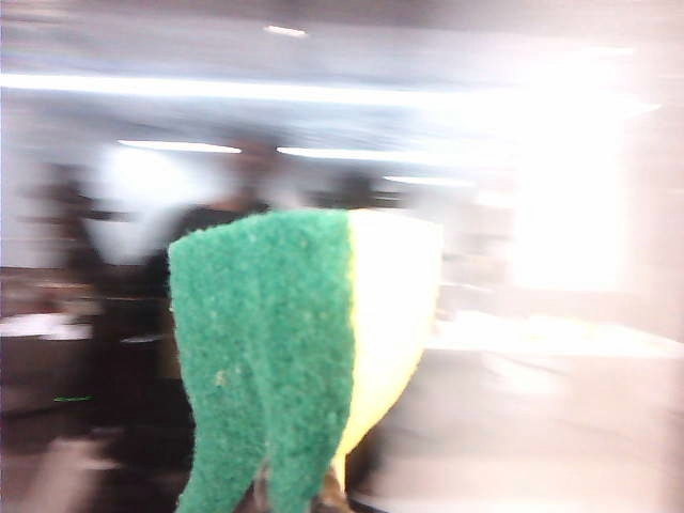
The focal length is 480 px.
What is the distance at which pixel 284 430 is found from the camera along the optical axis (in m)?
0.082

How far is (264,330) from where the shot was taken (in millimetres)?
82

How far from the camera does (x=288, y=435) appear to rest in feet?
0.267

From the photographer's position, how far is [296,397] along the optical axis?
0.080 metres

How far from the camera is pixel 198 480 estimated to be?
0.321 ft

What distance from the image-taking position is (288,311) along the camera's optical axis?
0.080 meters

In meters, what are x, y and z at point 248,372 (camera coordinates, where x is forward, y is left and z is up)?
(0.086, 0.018, -0.021)

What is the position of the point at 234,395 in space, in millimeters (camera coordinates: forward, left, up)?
(90, 21, -26)

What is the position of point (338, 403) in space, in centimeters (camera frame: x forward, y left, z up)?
(8.1, 0.2, -2.5)

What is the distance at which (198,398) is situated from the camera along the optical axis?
95 millimetres

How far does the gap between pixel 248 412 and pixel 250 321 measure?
0.059ft

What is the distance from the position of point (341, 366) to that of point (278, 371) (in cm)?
1.1

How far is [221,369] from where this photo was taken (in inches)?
3.54

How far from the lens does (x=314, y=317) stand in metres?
0.080

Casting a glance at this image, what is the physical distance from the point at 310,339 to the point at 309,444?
18 millimetres
